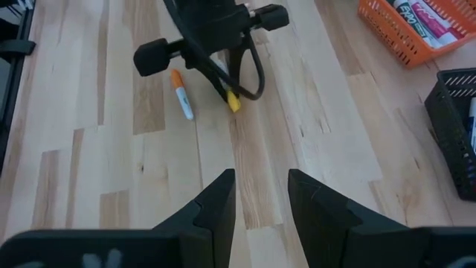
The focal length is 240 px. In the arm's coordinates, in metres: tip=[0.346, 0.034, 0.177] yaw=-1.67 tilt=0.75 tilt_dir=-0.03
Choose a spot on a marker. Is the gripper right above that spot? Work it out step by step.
Marker: pixel (177, 83)
Spot straight below the gripper: (258, 211)
Offset right in the image ≈ -0.112 m
Offset up in the image ≈ 0.176 m
Image right, in the arm's axes = (cos(yaw), sin(yaw)) = (cos(-1.67), sin(-1.67)) = (-0.099, -0.995)
Image up, in the arm's axes = (-sin(yaw), cos(yaw)) = (0.995, -0.099)
Move = offset right * image right + offset up * image up = -0.112 * (-0.099, -0.995) + 0.176 * (0.995, -0.099) = (0.186, 0.094) m
New position = tip + move = (0.346, 0.034) + (0.186, 0.094) = (0.532, 0.128) m
Distance to move = sqrt(0.186^2 + 0.094^2) = 0.208 m
Lined up (within 0.02 m)? 0.208 >= 0.02, so no
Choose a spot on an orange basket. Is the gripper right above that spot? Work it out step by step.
Orange basket: pixel (404, 42)
Spot straight below the gripper: (258, 211)
Offset right in the image ≈ 0.198 m
Offset up in the image ≈ 0.211 m
Image right, in the arm's axes = (cos(yaw), sin(yaw)) = (cos(-1.67), sin(-1.67)) = (-0.099, -0.995)
Image up, in the arm's axes = (-sin(yaw), cos(yaw)) = (0.995, -0.099)
Move = offset right * image right + offset up * image up = 0.198 * (-0.099, -0.995) + 0.211 * (0.995, -0.099) = (0.190, -0.218) m
New position = tip + move = (0.346, 0.034) + (0.190, -0.218) = (0.536, -0.184) m
Distance to move = sqrt(0.190^2 + (-0.218)^2) = 0.289 m
Lined up (within 0.02 m)? 0.289 >= 0.02, so no
